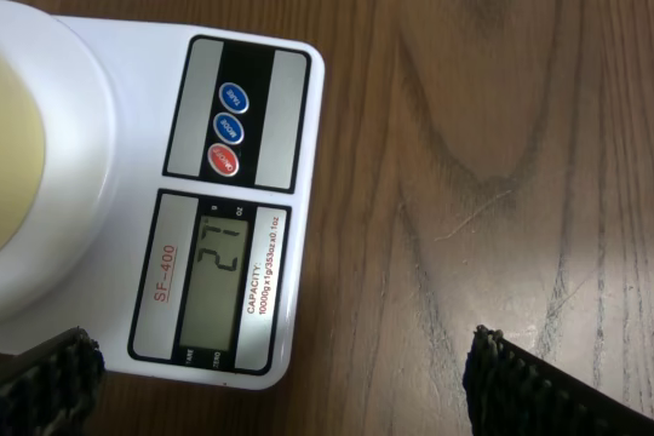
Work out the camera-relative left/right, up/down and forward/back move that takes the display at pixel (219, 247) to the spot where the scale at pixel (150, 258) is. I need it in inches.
1.1 inches left / 0.2 inches down / 0.1 inches back.

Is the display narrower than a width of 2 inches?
Yes.

